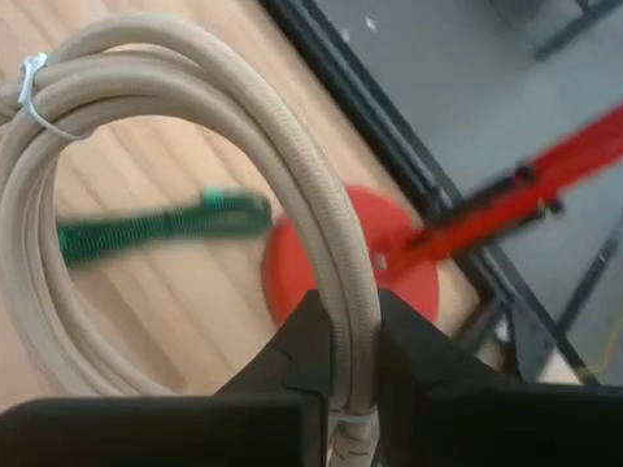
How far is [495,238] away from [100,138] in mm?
266

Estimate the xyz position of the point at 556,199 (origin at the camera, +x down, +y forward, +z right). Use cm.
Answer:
(-1.7, 20.8, 12.0)

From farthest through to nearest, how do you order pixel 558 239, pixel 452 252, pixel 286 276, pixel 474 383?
pixel 558 239 → pixel 286 276 → pixel 452 252 → pixel 474 383

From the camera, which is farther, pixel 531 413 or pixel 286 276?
pixel 286 276

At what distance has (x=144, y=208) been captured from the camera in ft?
0.95

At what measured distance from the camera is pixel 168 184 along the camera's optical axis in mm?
303

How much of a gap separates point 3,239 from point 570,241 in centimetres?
222.5

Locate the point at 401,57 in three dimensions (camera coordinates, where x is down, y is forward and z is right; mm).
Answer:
(-765, 1838, 392)

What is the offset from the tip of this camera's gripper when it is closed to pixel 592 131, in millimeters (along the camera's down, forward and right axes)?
(-66, 83, 119)

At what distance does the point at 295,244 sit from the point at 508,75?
2258mm

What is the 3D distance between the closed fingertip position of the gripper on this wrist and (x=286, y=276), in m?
0.19

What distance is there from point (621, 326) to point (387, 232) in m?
2.10

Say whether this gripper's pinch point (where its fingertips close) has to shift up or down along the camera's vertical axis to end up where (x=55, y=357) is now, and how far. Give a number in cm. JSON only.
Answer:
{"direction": "down", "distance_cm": 1.9}

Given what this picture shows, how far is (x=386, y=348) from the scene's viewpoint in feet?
0.25

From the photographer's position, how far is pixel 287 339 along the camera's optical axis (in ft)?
0.25

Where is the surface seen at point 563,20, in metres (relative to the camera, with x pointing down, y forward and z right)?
(-1.310, 2.595, 1.549)

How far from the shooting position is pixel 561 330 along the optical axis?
1.73 meters

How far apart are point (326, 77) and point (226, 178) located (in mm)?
146

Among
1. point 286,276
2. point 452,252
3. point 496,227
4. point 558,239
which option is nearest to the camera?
point 496,227

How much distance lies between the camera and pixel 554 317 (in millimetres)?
1729

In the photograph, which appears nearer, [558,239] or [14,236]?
[14,236]

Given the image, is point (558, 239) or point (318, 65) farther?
point (558, 239)

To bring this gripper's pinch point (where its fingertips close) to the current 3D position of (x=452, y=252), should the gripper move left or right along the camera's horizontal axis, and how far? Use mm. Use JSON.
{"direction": "right", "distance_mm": 74}

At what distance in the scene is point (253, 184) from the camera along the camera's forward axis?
334 millimetres

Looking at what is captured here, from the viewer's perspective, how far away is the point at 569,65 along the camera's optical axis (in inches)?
96.30

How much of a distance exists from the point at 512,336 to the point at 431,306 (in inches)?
3.72

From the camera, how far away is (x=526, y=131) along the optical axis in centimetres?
206.4
